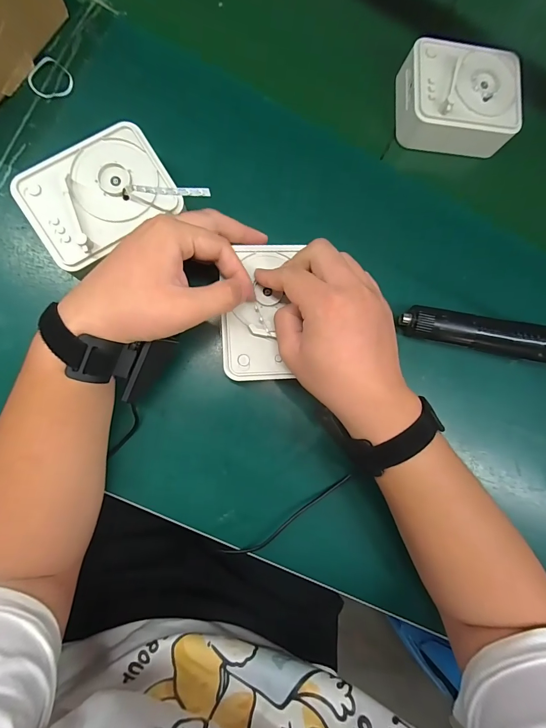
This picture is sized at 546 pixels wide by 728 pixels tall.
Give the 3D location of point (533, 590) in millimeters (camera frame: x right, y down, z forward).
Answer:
(220, 191, 295)

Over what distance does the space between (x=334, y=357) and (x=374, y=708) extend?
248 mm

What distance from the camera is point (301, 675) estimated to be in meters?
0.279

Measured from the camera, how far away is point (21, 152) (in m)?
0.343

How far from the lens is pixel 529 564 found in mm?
302

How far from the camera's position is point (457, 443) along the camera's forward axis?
0.392 meters

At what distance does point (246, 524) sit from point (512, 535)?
24.3cm

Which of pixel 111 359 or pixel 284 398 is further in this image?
pixel 284 398

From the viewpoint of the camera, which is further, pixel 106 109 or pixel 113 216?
pixel 106 109

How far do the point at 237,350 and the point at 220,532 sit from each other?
0.187 meters

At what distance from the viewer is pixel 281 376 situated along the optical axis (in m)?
0.325

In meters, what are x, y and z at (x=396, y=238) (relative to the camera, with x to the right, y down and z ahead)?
(0.141, -0.143, 0.397)

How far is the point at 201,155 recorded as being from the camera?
37.1 cm

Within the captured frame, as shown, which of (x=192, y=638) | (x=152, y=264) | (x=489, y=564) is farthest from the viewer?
(x=192, y=638)

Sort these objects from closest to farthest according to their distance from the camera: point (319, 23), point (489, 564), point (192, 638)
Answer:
point (489, 564)
point (192, 638)
point (319, 23)

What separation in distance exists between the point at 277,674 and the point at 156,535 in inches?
12.80

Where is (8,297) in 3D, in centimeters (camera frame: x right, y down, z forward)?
(-25.8, -6.5, 33.9)

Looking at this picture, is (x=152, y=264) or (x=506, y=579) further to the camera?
(x=506, y=579)

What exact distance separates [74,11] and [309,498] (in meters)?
0.546

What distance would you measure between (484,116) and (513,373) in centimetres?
28.4

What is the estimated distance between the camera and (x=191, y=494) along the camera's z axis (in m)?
0.353

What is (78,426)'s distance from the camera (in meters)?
0.266

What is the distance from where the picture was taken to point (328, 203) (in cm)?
39.2
